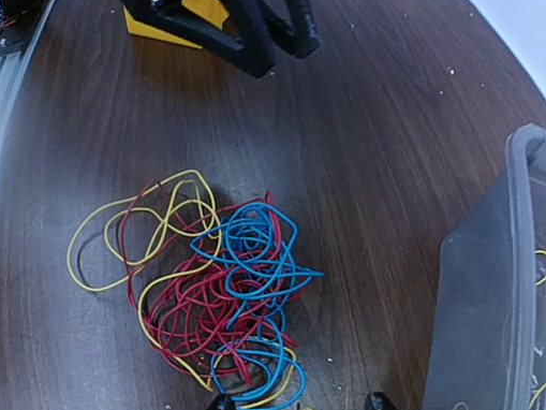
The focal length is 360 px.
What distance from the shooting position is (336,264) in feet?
0.904

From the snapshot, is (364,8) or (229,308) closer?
(229,308)

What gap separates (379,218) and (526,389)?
0.642ft

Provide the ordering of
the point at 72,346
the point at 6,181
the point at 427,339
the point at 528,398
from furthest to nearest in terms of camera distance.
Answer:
1. the point at 6,181
2. the point at 427,339
3. the point at 72,346
4. the point at 528,398

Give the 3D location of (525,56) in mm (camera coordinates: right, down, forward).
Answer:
(421, -258, 478)

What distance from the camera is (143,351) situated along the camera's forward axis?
231mm

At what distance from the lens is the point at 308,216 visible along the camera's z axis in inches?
11.53

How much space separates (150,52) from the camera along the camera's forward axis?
370mm

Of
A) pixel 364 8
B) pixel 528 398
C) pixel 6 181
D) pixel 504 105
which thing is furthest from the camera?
pixel 364 8

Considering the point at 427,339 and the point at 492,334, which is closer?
the point at 492,334

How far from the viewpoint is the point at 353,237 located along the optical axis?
288 mm

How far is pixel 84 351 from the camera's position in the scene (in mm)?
225

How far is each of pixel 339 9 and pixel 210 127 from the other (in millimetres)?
273

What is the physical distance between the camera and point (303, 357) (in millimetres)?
241

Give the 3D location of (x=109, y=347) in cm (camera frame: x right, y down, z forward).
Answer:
(-11.8, 10.0, 23.0)

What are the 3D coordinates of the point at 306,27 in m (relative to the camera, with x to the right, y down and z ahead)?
(0.016, -0.089, 0.167)

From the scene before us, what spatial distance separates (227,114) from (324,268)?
0.554 ft

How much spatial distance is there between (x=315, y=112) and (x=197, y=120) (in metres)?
0.113

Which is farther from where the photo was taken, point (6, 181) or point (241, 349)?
point (6, 181)

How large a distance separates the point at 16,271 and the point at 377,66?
0.422m

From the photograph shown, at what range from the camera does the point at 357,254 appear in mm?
281

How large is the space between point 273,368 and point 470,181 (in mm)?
260

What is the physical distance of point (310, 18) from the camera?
16.6cm
